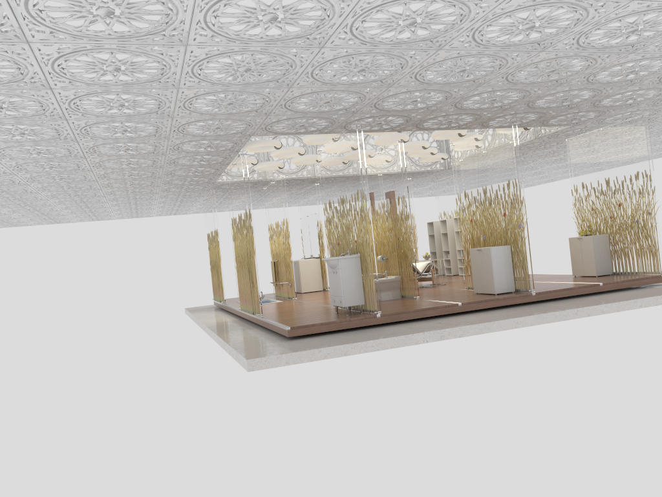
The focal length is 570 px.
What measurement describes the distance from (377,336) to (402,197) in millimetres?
3252

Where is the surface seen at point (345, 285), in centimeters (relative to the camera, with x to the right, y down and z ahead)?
(20, 52, 795)

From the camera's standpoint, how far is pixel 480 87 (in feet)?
24.0

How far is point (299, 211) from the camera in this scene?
15.5m

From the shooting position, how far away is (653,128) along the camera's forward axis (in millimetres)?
11927

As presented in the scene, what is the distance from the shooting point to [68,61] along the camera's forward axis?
199 inches

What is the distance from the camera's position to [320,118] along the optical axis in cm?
808

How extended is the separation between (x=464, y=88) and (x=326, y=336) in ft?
11.8

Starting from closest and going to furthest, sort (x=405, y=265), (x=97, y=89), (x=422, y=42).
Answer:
1. (x=422, y=42)
2. (x=97, y=89)
3. (x=405, y=265)

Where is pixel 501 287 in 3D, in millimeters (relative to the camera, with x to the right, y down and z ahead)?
(2598, 597, 8744)

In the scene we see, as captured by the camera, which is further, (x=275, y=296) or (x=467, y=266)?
(x=275, y=296)

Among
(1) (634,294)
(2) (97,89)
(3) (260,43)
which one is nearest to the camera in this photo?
(3) (260,43)

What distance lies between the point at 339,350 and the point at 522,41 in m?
3.78

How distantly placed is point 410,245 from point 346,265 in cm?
188

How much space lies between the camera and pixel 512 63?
21.3 feet

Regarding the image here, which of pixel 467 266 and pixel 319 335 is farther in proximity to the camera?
pixel 467 266

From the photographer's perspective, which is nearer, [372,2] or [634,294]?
[372,2]

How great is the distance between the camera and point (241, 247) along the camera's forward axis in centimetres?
986

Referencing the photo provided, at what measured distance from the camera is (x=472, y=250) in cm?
918

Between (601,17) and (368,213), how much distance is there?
11.6 feet

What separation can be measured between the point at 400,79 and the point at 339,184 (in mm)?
2256

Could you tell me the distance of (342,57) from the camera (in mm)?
5686

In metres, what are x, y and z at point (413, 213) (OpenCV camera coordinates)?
(2.12, -0.91, 14.73)
